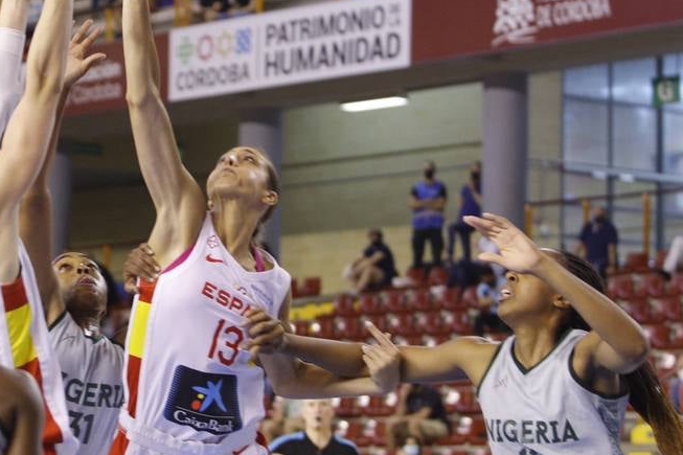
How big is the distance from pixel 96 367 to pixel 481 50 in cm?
1572

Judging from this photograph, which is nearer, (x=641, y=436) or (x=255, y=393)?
(x=255, y=393)

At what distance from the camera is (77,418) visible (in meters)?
7.38

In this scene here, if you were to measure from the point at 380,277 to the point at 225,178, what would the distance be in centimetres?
1824

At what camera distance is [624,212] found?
28270 millimetres

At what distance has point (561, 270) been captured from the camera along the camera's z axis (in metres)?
5.73

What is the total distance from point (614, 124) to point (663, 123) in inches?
31.8

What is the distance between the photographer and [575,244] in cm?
2609

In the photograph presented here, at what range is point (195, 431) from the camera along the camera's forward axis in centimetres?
664

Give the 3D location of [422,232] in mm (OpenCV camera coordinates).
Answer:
(1058, 68, 25142)

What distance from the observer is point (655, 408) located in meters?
6.24

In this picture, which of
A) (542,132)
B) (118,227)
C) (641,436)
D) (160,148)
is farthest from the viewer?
(118,227)

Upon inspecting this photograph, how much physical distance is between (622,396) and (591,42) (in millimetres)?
16833

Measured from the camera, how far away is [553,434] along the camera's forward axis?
20.0ft

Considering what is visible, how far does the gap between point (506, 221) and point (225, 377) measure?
1.41 meters

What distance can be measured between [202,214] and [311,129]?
26.0 meters

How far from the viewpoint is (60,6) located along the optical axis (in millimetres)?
5131

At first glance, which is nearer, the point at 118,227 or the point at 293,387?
the point at 293,387

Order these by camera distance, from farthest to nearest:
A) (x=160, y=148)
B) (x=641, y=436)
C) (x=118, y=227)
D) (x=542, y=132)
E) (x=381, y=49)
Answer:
1. (x=118, y=227)
2. (x=542, y=132)
3. (x=381, y=49)
4. (x=641, y=436)
5. (x=160, y=148)

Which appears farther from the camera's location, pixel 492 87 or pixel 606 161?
pixel 606 161

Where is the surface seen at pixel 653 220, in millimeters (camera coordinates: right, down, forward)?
(4548, -108, 28106)

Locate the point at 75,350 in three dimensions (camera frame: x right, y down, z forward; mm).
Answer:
(-1034, 481, 7358)

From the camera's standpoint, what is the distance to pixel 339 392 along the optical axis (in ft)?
21.6
